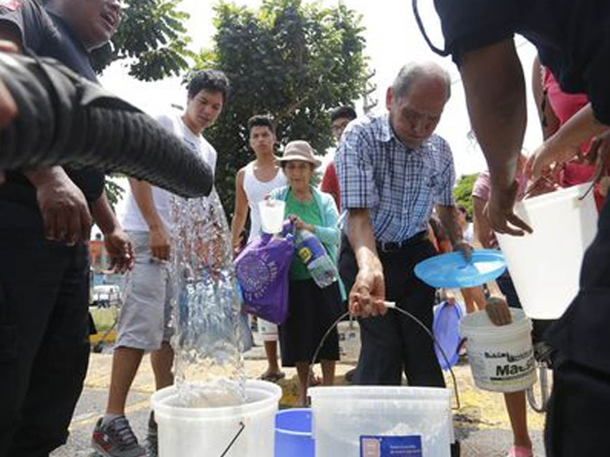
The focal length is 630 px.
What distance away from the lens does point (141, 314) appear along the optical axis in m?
3.00

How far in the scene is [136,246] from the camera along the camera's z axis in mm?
3163

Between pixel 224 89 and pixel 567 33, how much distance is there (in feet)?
9.13

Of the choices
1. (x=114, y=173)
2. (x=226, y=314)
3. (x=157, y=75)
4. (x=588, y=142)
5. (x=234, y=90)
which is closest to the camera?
(x=114, y=173)

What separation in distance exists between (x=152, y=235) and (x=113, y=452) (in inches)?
38.0

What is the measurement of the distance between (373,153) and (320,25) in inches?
572

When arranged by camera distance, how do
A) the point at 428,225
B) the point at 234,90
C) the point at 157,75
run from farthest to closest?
the point at 234,90 → the point at 157,75 → the point at 428,225

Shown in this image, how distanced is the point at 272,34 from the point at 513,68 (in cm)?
1541

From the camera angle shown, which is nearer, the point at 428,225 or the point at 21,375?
the point at 21,375

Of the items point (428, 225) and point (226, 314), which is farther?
point (428, 225)

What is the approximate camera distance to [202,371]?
2.24 metres

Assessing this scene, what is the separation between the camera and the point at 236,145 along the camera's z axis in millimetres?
15867

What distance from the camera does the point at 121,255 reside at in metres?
2.26

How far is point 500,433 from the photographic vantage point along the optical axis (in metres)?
3.25

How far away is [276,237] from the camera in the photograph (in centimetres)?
361

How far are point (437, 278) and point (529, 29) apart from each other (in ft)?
5.28

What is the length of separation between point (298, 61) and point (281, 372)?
12.5 metres

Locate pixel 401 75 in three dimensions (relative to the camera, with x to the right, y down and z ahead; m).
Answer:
(0.38, -0.61, 2.50)

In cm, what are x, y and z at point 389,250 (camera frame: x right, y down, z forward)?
(37, 10, 275)

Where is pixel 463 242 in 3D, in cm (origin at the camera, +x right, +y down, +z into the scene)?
(70, 6, 278)

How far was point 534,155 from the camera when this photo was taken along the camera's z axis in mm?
1702

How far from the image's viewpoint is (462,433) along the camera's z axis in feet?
10.6

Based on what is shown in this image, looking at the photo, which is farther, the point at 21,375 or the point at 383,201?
the point at 383,201
